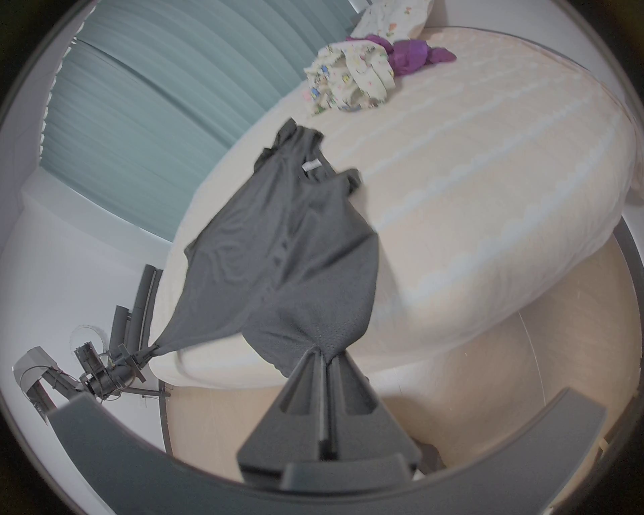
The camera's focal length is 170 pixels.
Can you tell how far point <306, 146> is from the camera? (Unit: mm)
~310 millimetres.
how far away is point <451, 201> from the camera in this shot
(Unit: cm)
~13.3 centimetres.
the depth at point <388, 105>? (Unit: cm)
~24.2 centimetres.
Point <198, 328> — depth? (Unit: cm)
~29.8 centimetres.
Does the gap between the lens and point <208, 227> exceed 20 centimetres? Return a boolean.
True
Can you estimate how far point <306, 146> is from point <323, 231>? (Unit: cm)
~23.5 centimetres.
